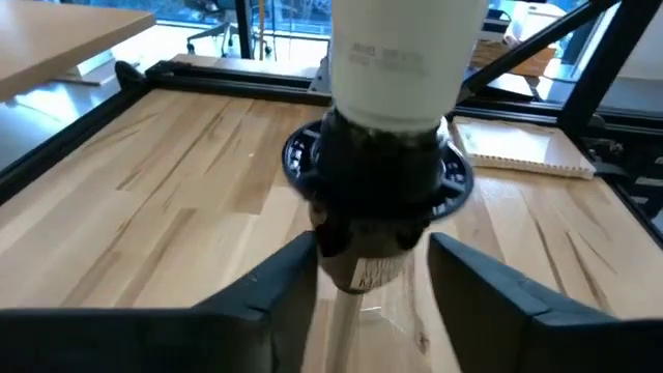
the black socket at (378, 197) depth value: 81 mm
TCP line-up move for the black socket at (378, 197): right 1 mm, up 26 mm
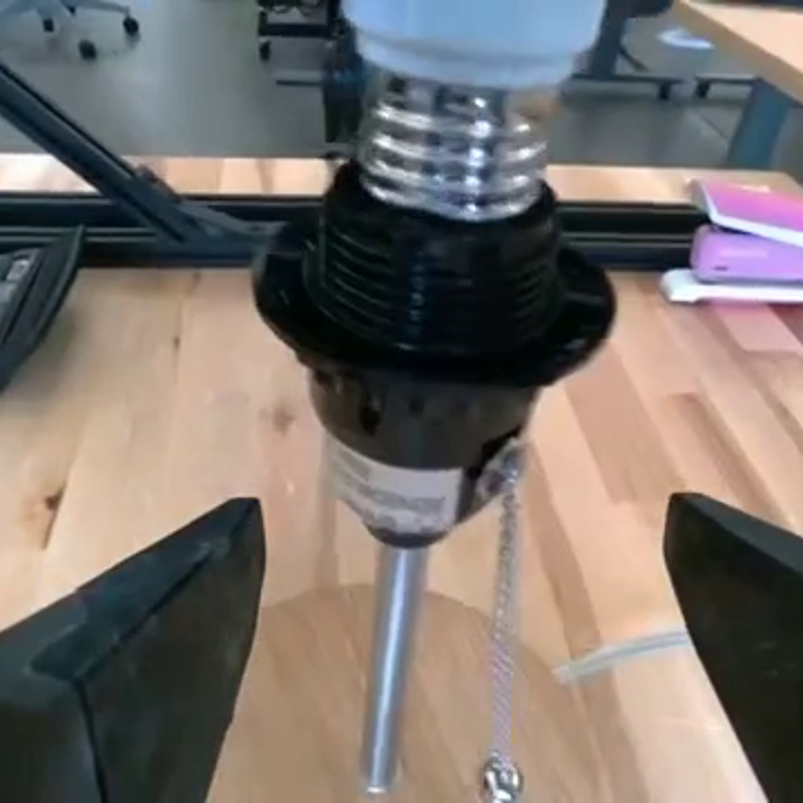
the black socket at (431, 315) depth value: 102 mm
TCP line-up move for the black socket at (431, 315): left 6 mm, up 31 mm
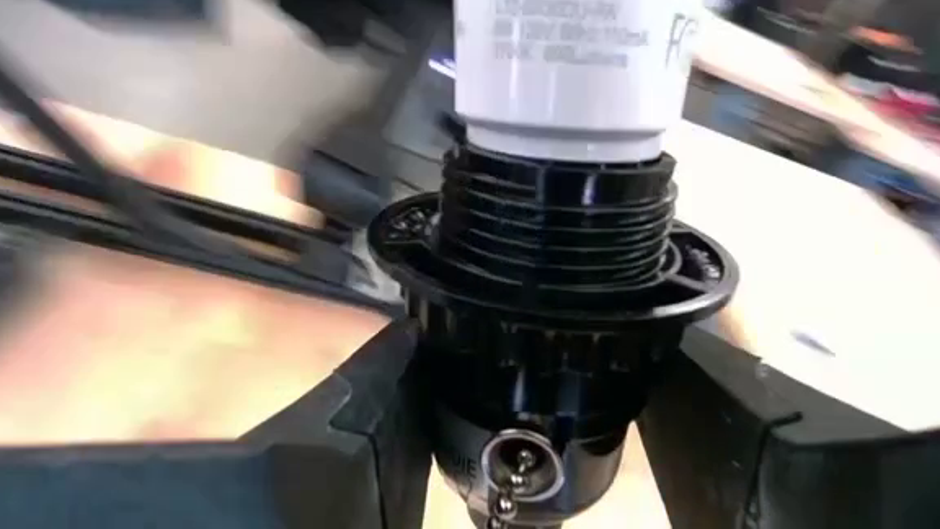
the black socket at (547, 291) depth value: 73 mm
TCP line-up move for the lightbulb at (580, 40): right 2 mm, up 55 mm
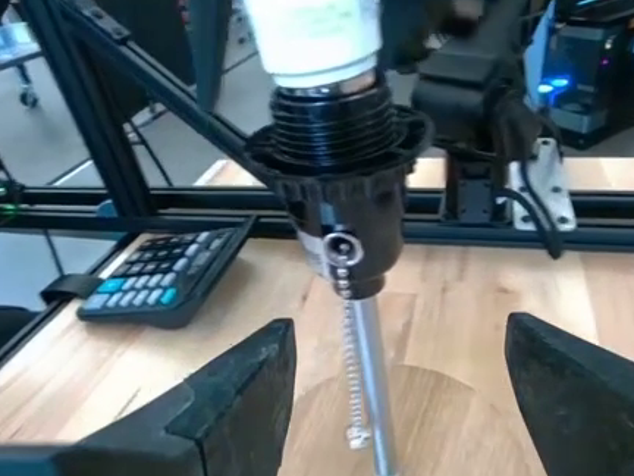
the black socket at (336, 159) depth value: 134 mm
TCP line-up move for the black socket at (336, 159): left 17 mm, up 34 mm
